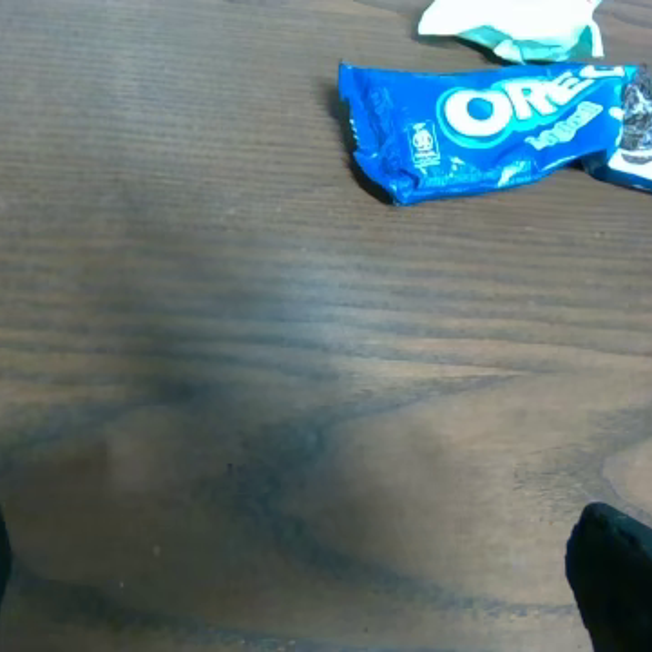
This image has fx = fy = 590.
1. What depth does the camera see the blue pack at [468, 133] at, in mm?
Around 217 millimeters.
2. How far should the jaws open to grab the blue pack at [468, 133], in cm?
Around 5 centimeters.
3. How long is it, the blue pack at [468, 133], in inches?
Around 4 inches.
